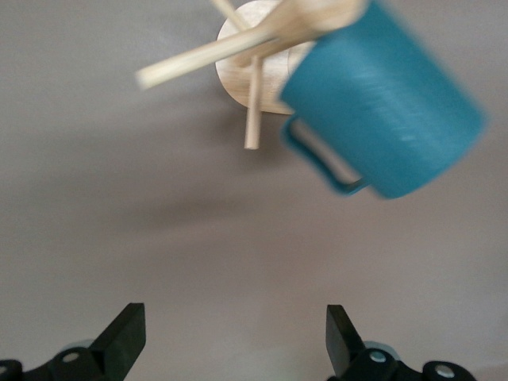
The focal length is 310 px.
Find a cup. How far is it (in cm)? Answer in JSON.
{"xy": [369, 91], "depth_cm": 16.1}
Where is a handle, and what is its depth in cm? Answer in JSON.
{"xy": [346, 188], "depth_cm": 24.2}
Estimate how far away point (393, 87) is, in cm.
16.0
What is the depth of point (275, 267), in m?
0.497
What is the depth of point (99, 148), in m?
0.390
